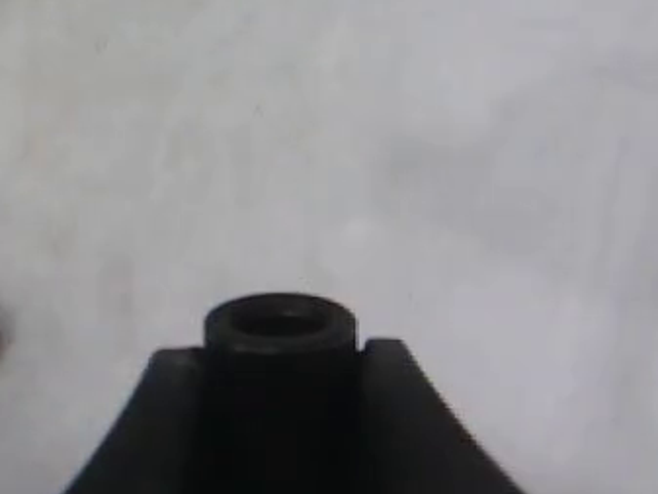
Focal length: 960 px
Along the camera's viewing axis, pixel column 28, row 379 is twenty-six centimetres out.
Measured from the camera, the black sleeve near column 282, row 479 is eleven centimetres away.
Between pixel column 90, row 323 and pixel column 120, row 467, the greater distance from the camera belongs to pixel column 90, row 323.
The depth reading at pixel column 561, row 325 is twenty-five centimetres.
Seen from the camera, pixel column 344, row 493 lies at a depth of eleven centimetres.
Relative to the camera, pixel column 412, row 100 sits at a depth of twenty-five centimetres.
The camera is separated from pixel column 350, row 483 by eleven centimetres.
